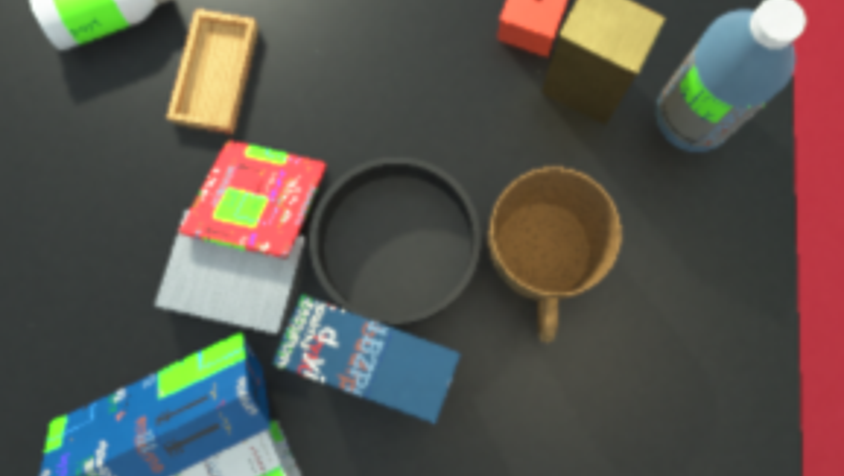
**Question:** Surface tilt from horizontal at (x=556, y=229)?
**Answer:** around 1 degree

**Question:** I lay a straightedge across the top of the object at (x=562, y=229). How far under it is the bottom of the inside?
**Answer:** around 7.5 centimetres

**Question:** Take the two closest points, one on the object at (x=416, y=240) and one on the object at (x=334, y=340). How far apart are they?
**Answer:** around 0.8 centimetres

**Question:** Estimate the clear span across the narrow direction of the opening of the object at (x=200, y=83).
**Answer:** around 4.0 centimetres

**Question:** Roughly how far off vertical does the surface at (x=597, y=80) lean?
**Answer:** around 0 degrees

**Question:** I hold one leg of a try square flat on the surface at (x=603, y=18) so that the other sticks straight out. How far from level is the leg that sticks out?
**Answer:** around 90 degrees

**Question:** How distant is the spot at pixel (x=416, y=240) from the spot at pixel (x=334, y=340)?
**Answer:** around 19.7 centimetres

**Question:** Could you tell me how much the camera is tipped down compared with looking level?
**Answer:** around 79 degrees

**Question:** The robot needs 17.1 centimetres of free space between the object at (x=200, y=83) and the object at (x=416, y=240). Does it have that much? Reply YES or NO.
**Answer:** NO

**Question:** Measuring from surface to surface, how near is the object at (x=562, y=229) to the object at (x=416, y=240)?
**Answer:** around 0.7 centimetres

